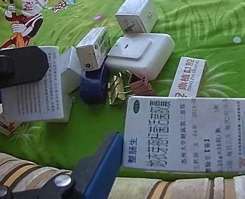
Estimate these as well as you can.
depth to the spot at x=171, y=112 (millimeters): 120
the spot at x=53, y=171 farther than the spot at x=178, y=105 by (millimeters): 110
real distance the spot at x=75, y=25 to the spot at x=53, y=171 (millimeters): 274
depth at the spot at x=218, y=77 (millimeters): 246
